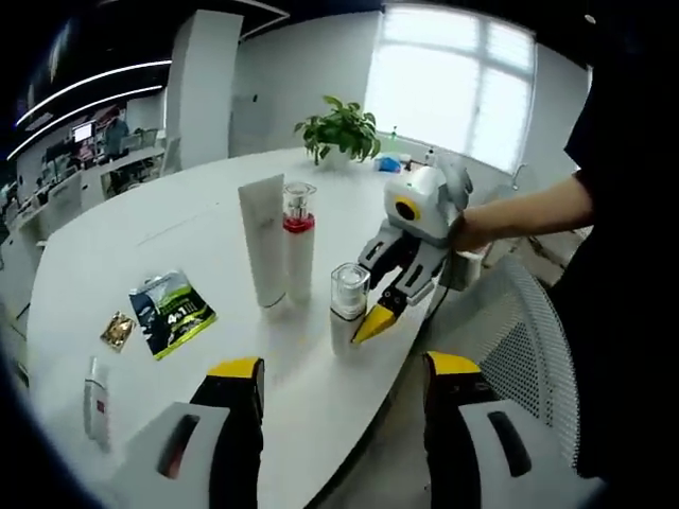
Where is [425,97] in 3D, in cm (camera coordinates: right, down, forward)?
(85.2, -164.3, 181.1)

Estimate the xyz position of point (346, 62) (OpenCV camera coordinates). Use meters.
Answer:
(0.025, -2.264, 1.925)

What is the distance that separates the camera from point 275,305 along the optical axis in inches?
11.23

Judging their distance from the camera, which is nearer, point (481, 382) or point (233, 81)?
point (481, 382)

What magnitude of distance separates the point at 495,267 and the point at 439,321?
11.6 cm

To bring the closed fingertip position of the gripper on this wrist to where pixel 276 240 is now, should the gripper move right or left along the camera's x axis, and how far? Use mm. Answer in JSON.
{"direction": "left", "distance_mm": 71}

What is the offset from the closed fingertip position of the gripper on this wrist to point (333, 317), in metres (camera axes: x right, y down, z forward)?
(-0.007, 0.009, 0.082)

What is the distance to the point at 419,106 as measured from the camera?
6.224ft

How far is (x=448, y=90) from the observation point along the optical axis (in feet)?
5.461

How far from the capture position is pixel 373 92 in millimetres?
2031

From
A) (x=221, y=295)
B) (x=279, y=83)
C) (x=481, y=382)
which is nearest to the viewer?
(x=481, y=382)

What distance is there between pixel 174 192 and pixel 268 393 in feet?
2.530

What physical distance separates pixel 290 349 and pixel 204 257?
0.257 m

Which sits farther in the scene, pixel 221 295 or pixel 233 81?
pixel 233 81

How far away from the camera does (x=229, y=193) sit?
2.110 ft

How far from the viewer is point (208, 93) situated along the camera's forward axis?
1897 millimetres

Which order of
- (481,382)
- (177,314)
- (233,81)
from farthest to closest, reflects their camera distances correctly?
(233,81) > (177,314) > (481,382)

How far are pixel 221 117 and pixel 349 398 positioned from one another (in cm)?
331.4

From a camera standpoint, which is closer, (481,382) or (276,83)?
(481,382)

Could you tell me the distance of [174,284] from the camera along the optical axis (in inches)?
11.65

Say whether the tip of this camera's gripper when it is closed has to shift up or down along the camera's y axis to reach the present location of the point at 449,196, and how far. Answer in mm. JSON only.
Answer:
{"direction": "up", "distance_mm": 103}

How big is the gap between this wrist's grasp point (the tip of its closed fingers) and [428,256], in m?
0.140

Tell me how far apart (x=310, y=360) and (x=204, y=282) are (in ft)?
0.723

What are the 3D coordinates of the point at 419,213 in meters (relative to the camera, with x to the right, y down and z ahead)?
(0.068, -0.037, 0.194)

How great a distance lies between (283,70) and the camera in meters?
2.263

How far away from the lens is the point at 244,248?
0.415 metres

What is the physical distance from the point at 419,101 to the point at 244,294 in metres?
2.468
